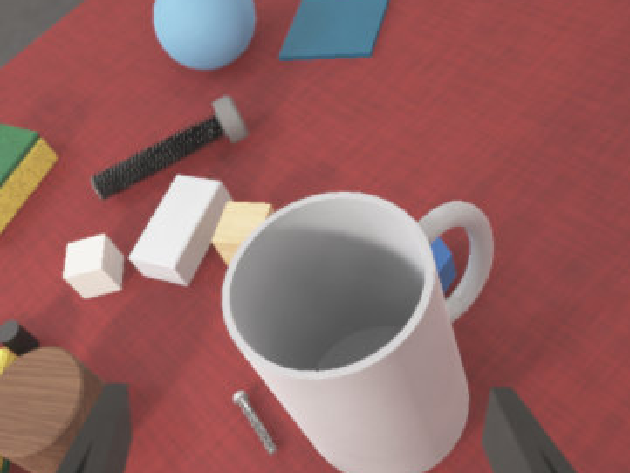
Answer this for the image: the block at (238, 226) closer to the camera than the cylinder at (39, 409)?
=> No
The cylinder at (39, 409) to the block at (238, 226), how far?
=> 14.4 cm
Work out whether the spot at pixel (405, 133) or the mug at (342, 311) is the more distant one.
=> The spot at pixel (405, 133)
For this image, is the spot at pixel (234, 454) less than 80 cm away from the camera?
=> Yes
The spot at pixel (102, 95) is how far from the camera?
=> 56.7 cm
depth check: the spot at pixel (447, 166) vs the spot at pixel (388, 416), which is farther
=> The spot at pixel (447, 166)
